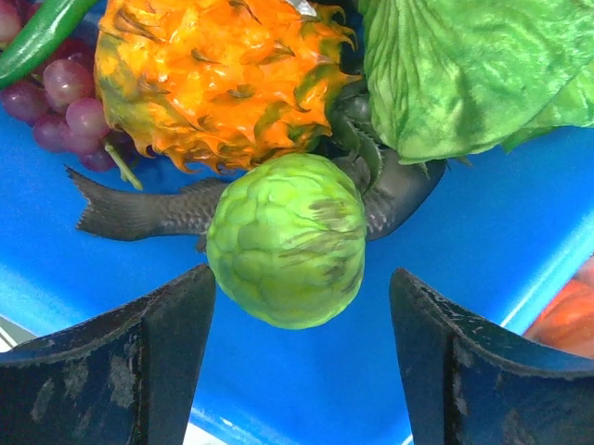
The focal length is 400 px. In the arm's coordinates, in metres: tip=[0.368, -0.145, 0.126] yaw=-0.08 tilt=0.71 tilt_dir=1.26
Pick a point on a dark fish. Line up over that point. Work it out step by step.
Dark fish: at (125, 217)
Where the gripper would land: (301, 271)
Error right in the image: about -0.076 m
Error up in the image: about 0.011 m
Image right, in the arm's axes = (cos(yaw), sin(yaw)) = (cos(-0.08), sin(-0.08)) = (0.997, -0.080)
Image up, in the arm's axes = (-sin(yaw), cos(yaw)) = (0.080, 0.997)
Move = error right * image right + error up * image up = -0.076 * (0.997, -0.080) + 0.011 * (0.080, 0.997) = (-0.075, 0.017) m
New position = tip + move = (0.368, -0.145) + (-0.075, 0.017) = (0.293, -0.128) m
Distance to move = sqrt((-0.075)^2 + 0.017^2) = 0.077 m
Lined up before the move (within 0.02 m)? 0.077 >= 0.02, so no
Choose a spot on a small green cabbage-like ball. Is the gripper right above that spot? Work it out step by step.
Small green cabbage-like ball: at (287, 234)
Where the gripper would land: (301, 271)
Error right in the image: about -0.006 m
Error up in the image: about 0.016 m
Image right, in the arm's axes = (cos(yaw), sin(yaw)) = (cos(-0.08), sin(-0.08)) = (0.997, -0.080)
Image up, in the arm's axes = (-sin(yaw), cos(yaw)) = (0.080, 0.997)
Move = error right * image right + error up * image up = -0.006 * (0.997, -0.080) + 0.016 * (0.080, 0.997) = (-0.005, 0.016) m
New position = tip + move = (0.368, -0.145) + (-0.005, 0.016) = (0.363, -0.129) m
Distance to move = sqrt((-0.005)^2 + 0.016^2) = 0.017 m
Lined up (within 0.02 m)? 0.017 < 0.02, so yes
